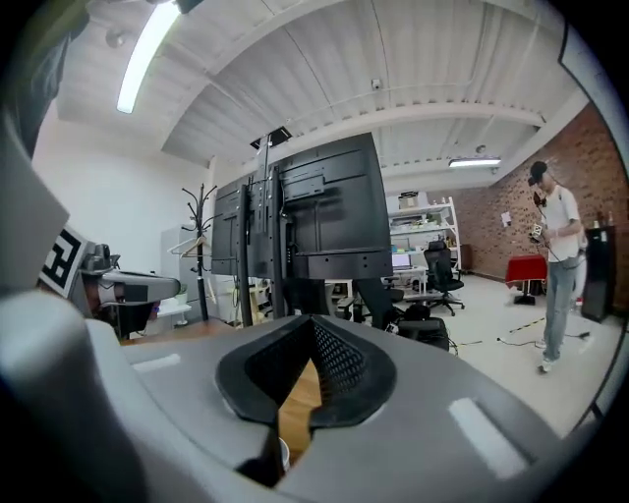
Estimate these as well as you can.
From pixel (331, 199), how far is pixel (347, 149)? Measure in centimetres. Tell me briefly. The real-world distance between pixel (331, 199) and pixel (347, 149) is approximately 25 cm.
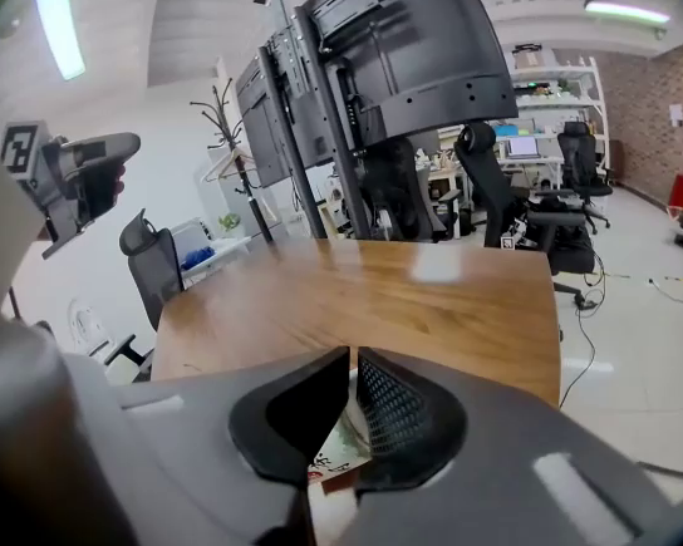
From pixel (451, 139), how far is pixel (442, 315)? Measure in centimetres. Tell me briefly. The real-world distance between pixel (451, 139) and pixel (442, 315) is approximately 271 cm.
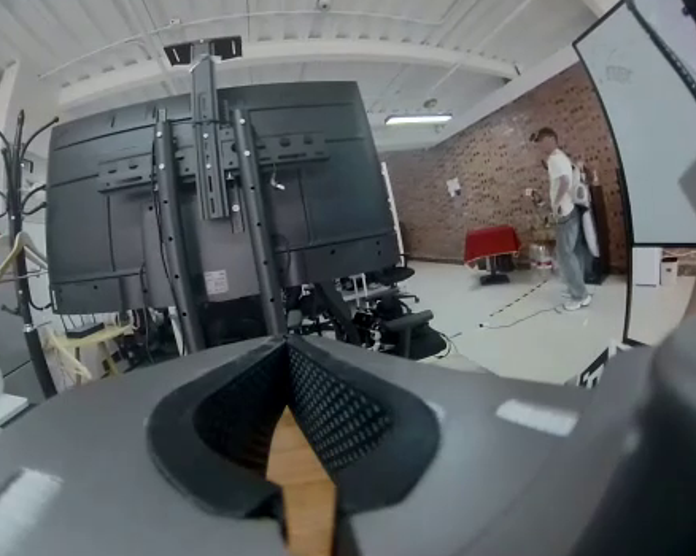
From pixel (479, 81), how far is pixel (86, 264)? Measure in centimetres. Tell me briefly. The real-world distance between pixel (479, 81) and pixel (86, 264) is approximately 413 cm.
